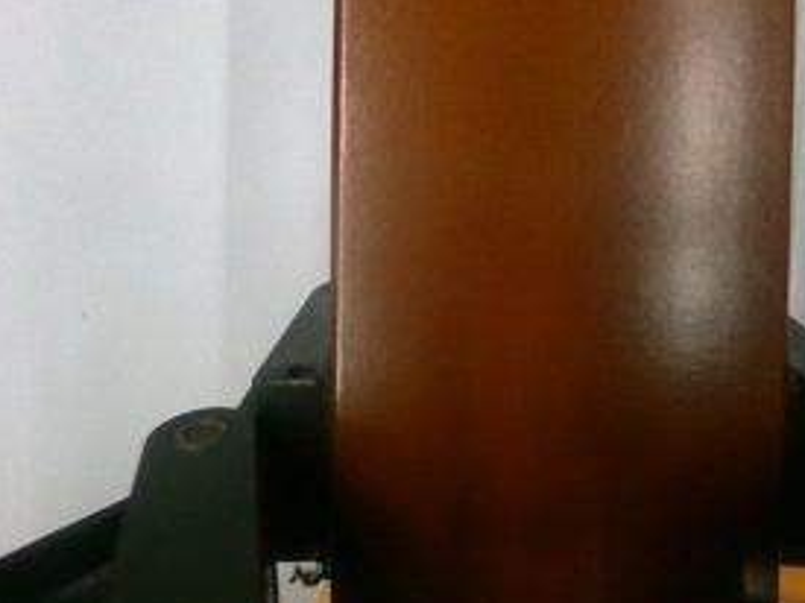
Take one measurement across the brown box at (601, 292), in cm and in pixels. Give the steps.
Actual span ≈ 5.0 cm
Edges: (336, 290), (786, 294)
Span in pixels = √((786 - 336)² + (294 - 290)²) = 450 px
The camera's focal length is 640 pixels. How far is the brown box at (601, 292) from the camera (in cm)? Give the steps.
Depth = focal length × actual span / span in pixels = 640 × 5.0 / 450 = 7.1 cm
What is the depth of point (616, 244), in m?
0.070
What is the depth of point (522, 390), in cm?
7.2
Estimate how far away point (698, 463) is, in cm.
7.2
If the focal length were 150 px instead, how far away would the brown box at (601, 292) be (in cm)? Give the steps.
Depth = focal length × actual span / span in pixels = 150 × 5.0 / 450 = 1.7 cm
